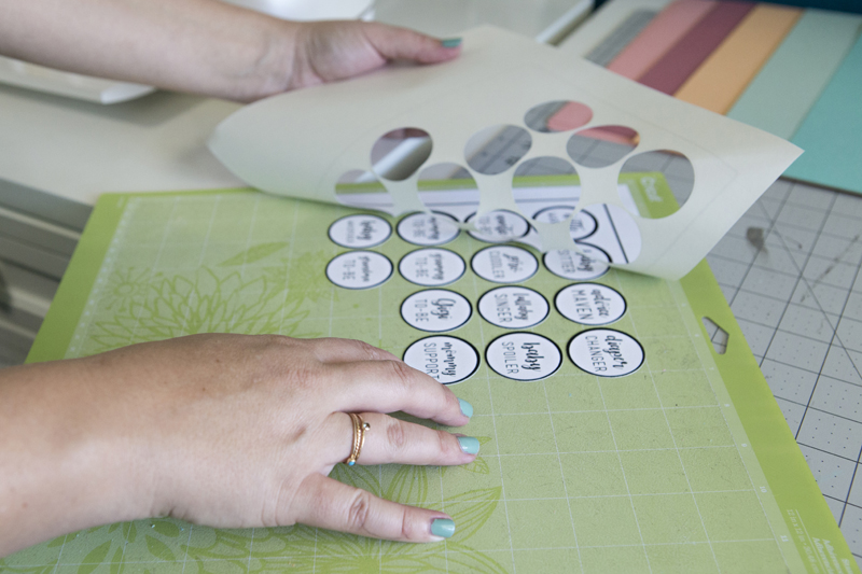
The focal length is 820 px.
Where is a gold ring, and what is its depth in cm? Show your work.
Location: (357, 437)
Edges: (351, 465), (360, 417)
Apparent size = √((360 − 351)² + (465 − 417)²) = 49 px
Real size ≈ 1.7 cm
Distance = focal length × real size ÷ apparent size = 820 × 1.7 ÷ 49 = 28.4 cm
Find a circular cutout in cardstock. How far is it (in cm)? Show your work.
Location: (443, 359)
Edges: (404, 352), (477, 364)
Apparent size = √((477 − 404)² + (364 − 352)²) = 74 px
Real size ≈ 3.0 cm
Distance = focal length × real size ÷ apparent size = 820 × 3.0 ÷ 74 = 33.2 cm
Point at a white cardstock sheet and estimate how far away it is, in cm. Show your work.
Location: (489, 100)
Edges: (218, 126), (787, 165)
Apparent size = √((787 − 218)² + (165 − 126)²) = 570 px
Real size ≈ 27.6 cm
Distance = focal length × real size ÷ apparent size = 820 × 27.6 ÷ 570 = 39.7 cm
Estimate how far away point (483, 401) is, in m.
0.322
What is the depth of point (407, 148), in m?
0.449
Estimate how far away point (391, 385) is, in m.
0.298
